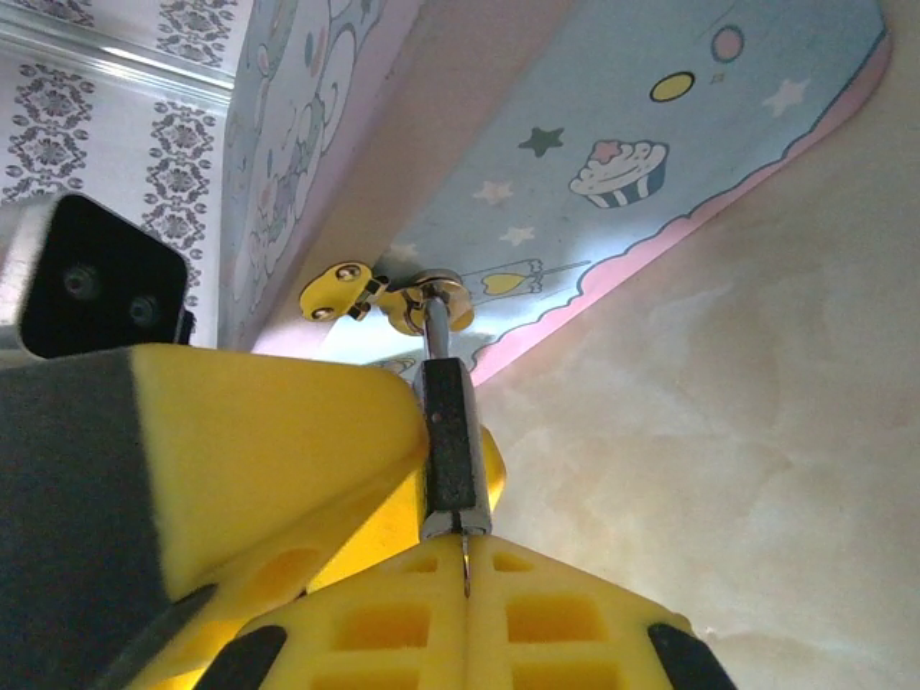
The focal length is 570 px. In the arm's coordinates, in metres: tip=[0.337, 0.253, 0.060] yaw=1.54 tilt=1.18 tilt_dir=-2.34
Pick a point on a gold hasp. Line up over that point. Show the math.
Gold hasp: pixel (338, 288)
Going straight down, the gripper lands at: (464, 564)
Offset right in the image ≈ -0.009 m
Offset up in the image ≈ 0.048 m
Image right, in the arm's axes = (cos(yaw), sin(yaw)) = (cos(1.54), sin(1.54)) = (0.031, 1.000)
Image up, in the arm's axes = (-sin(yaw), cos(yaw)) = (-1.000, 0.031)
Move = offset right · image right + offset up · image up = -0.009 · (0.031, 1.000) + 0.048 · (-1.000, 0.031) = (-0.048, -0.008) m
Target = tip + move = (0.337, 0.253) + (-0.048, -0.008) = (0.289, 0.245) m
Length of the move = √((-0.048)² + (-0.008)²) = 0.049 m
Lined up before moving (within 0.02 m)? 0.049 ≥ 0.02, so no
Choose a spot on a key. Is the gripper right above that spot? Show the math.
Key: pixel (467, 565)
Going straight down, the gripper lands at: (464, 564)
Offset right in the image ≈ 0.014 m
Offset up in the image ≈ 0.001 m
Image right, in the arm's axes = (cos(yaw), sin(yaw)) = (cos(1.54), sin(1.54)) = (0.031, 1.000)
Image up, in the arm's axes = (-sin(yaw), cos(yaw)) = (-1.000, 0.031)
Move = offset right · image right + offset up · image up = 0.014 · (0.031, 1.000) + 0.001 · (-1.000, 0.031) = (-0.001, 0.014) m
Target = tip + move = (0.337, 0.253) + (-0.001, 0.014) = (0.336, 0.267) m
Length of the move = √((-0.001)² + 0.014²) = 0.014 m
Lined up (within 0.02 m)? 0.014 < 0.02, so yes
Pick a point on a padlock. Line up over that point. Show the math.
Padlock: pixel (449, 446)
Going straight down, the gripper lands at: (464, 564)
Offset right in the image ≈ 0.000 m
Offset up in the image ≈ 0.019 m
Image right, in the arm's axes = (cos(yaw), sin(yaw)) = (cos(1.54), sin(1.54)) = (0.031, 1.000)
Image up, in the arm's axes = (-sin(yaw), cos(yaw)) = (-1.000, 0.031)
Move = offset right · image right + offset up · image up = 0.000 · (0.031, 1.000) + 0.019 · (-1.000, 0.031) = (-0.019, 0.001) m
Target = tip + move = (0.337, 0.253) + (-0.019, 0.001) = (0.318, 0.254) m
Length of the move = √((-0.019)² + 0.001²) = 0.019 m
Lined up before moving (within 0.02 m)? 0.019 < 0.02, so yes
